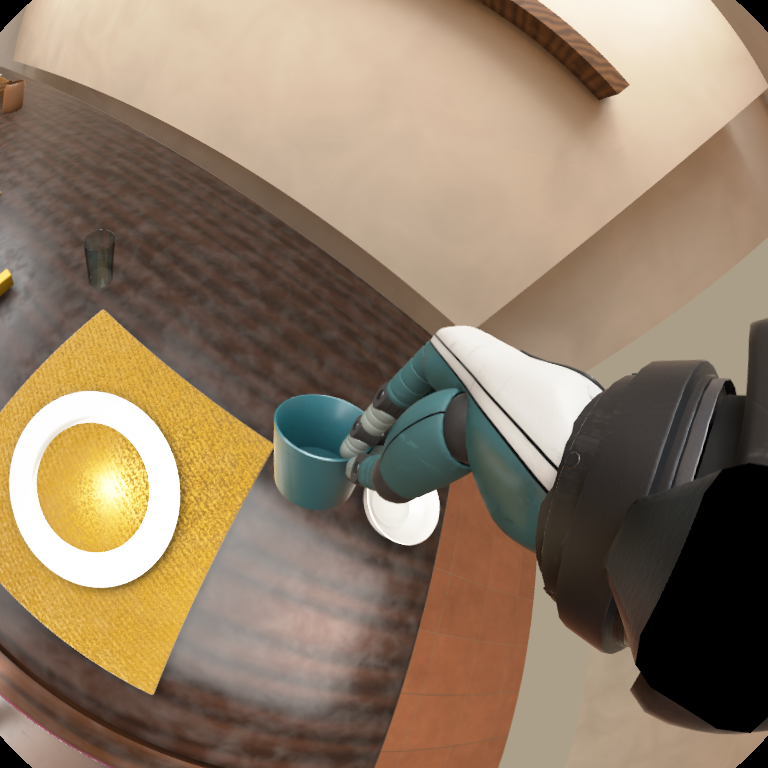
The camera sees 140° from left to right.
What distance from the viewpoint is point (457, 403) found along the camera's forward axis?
0.298 ft

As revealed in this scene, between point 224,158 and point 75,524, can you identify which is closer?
point 75,524

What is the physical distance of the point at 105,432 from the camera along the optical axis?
347mm

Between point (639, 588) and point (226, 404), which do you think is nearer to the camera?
point (639, 588)

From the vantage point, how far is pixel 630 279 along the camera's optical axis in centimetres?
109.9

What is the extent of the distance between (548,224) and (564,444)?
39.08 inches

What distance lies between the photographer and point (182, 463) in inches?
16.19

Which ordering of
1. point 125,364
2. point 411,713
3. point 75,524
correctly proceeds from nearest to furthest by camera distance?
point 75,524, point 125,364, point 411,713

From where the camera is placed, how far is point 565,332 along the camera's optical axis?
55.25 inches

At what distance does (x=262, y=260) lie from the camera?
745 millimetres

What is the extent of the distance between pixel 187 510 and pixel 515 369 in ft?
1.605

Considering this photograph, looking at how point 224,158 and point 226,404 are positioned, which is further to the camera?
point 224,158

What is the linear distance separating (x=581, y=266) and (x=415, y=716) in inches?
97.00

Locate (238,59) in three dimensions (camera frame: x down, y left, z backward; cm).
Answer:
(-110.0, 49.3, -56.5)

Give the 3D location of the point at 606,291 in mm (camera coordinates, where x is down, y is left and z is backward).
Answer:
(-439, -1056, -1186)

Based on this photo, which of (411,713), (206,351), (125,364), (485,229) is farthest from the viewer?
(411,713)

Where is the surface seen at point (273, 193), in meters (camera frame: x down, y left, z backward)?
(-0.951, 0.551, -1.302)

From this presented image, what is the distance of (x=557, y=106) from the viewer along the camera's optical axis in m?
0.524

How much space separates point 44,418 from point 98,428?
10.3 centimetres

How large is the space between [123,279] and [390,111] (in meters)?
0.827

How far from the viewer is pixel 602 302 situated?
1.229 m

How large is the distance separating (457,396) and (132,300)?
0.673m

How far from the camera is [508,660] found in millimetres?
1513
